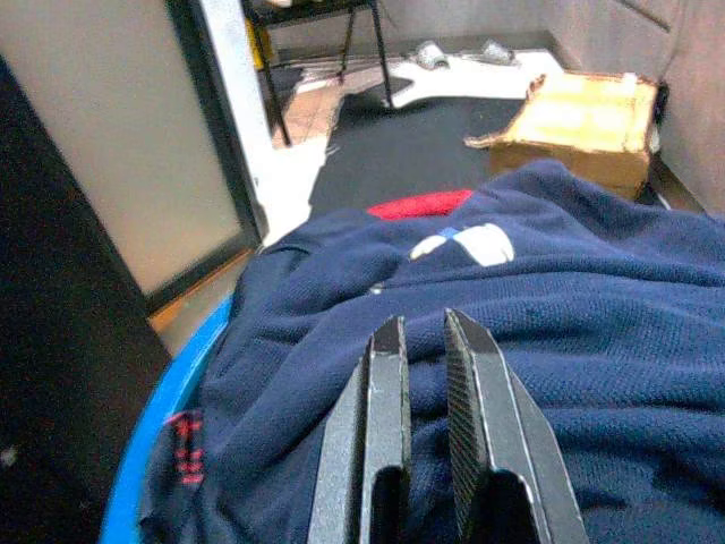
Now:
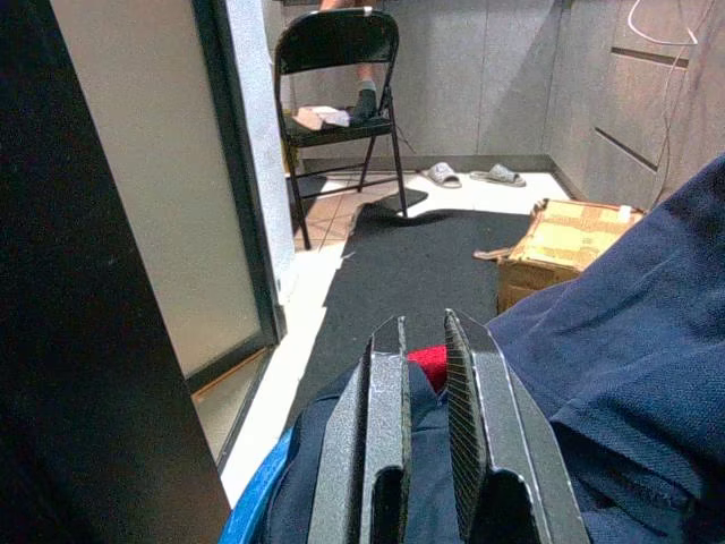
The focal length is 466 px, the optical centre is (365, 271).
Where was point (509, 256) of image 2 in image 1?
[502, 139]
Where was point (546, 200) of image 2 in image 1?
[543, 75]
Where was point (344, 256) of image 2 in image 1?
[328, 152]
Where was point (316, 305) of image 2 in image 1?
[300, 203]
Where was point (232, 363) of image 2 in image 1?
[215, 267]
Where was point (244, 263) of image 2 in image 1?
[215, 159]
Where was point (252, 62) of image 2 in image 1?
out of view
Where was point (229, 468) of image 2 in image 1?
hidden
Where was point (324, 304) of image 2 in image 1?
[309, 202]
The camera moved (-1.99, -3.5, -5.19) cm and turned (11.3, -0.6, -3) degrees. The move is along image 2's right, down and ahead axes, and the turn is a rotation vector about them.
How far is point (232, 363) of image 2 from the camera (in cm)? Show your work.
In image 1: (215, 267)
Lens distortion: small
Corrected for the turn = (215, 267) rotated by (-11.3, 0.6, 3) degrees = (216, 352)
Disparity in x = 216 - 232 = -16 px
Pixels from centre = 216 - 365 = -149 px
Depth = (focal length · move right - pixels from centre · move ahead) / disparity = (466 · (-1.99) - (-149) · (-5.19)) / (-16) = (-927.34 - 773.31) / (-16) = -1700.65 / (-16) = 106.3 cm
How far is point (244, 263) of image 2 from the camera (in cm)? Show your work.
In image 1: (215, 159)
Lens distortion: small
Corrected for the turn = (215, 159) rotated by (-11.3, 0.6, 3) degrees = (228, 246)
Disparity in y = 246 - 263 = -17 px
Pixels from centre = 246 - 271 = -25 px
Depth = (focal length · move down - pixels from centre · move ahead) / disparity = (466 · (-3.5) - (-25) · (-5.19)) / (-17) = (-1631 - 129.75) / (-17) = -1760.75 / (-17) = 103.6 cm
